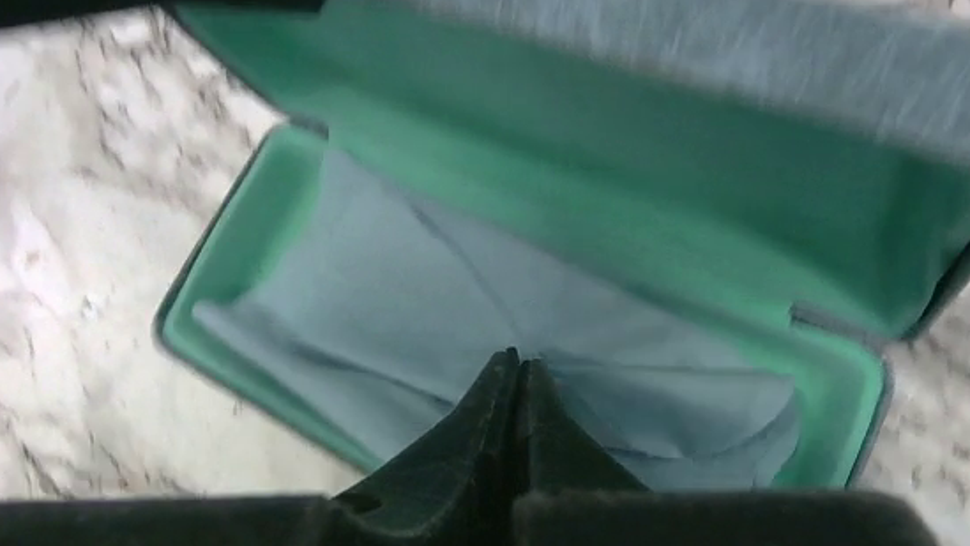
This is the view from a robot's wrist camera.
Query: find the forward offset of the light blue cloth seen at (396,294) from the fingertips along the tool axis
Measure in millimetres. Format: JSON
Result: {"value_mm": 29}
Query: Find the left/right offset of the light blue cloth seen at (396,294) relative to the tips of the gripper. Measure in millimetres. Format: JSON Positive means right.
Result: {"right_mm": -31}
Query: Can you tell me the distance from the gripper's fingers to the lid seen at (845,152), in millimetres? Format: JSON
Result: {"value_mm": 84}
